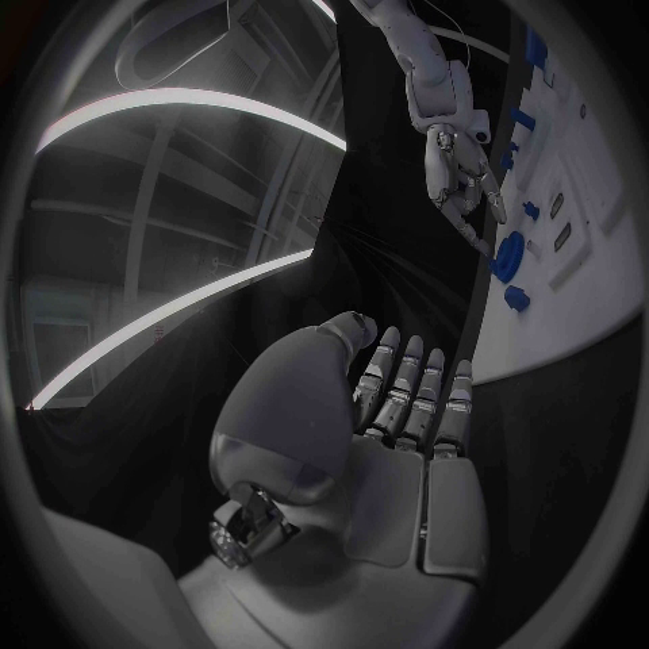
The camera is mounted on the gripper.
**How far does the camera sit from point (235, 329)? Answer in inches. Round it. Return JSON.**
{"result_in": 31}

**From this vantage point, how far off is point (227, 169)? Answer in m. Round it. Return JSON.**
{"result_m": 1.71}

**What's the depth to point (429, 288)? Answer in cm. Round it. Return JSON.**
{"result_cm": 99}

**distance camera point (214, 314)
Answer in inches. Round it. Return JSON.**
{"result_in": 32}

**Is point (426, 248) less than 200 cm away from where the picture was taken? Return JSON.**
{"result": true}

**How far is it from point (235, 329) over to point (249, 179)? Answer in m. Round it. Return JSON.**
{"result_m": 2.03}

